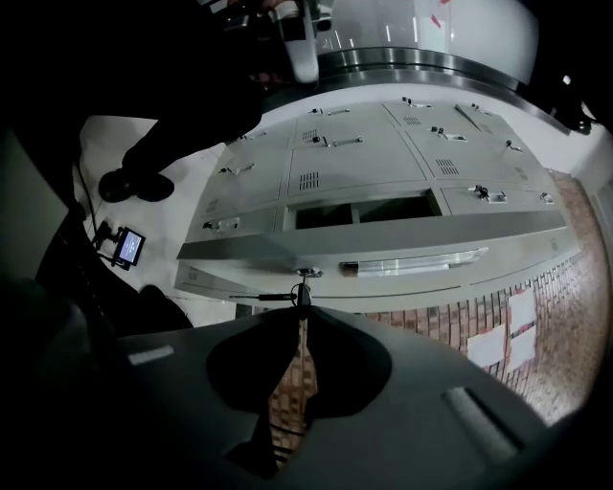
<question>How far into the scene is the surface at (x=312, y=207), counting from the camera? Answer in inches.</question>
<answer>Around 16.7 inches.</answer>
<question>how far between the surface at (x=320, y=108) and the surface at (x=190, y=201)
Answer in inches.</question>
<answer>Around 31.6 inches.</answer>
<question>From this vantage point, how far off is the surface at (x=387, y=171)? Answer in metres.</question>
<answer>Around 0.364 metres.</answer>
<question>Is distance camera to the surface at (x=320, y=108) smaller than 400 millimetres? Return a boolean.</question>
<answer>False</answer>
